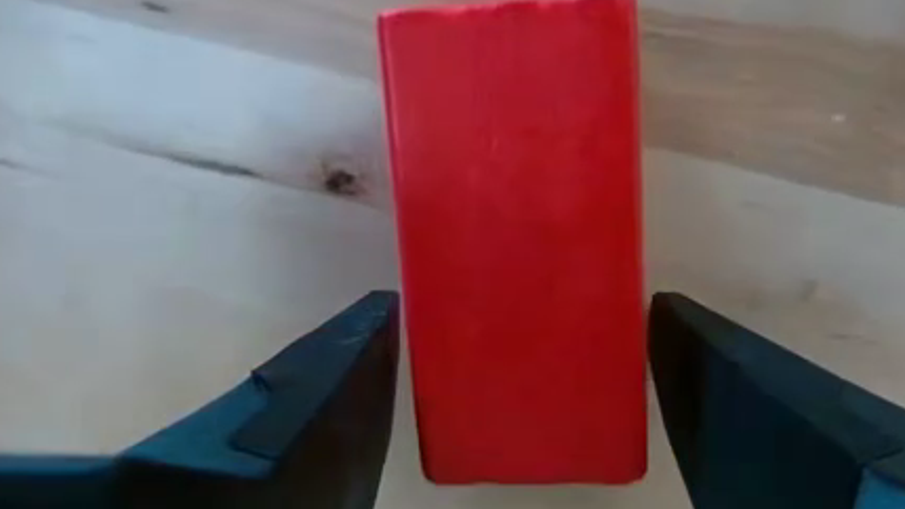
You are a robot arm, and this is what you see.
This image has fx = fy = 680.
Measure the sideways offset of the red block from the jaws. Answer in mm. left 5 mm
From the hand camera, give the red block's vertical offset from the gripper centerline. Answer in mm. up 24 mm
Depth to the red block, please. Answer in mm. 83 mm
